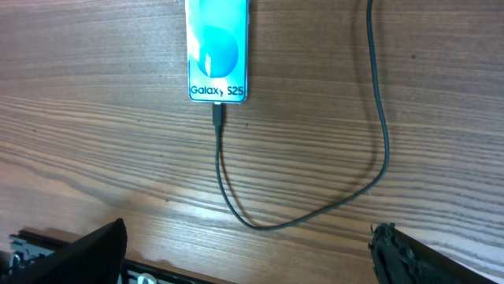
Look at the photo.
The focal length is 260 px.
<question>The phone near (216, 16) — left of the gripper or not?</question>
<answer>Yes.</answer>
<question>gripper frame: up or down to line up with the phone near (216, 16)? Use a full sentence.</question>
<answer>In gripper coordinates, pointing straight at the phone near (216, 16) requires the gripper to move up.</answer>
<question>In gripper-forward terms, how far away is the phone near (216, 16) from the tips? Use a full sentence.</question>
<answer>In the pointing direction, the distance still to close between the jaws and the phone near (216, 16) is 8.8 in.</answer>
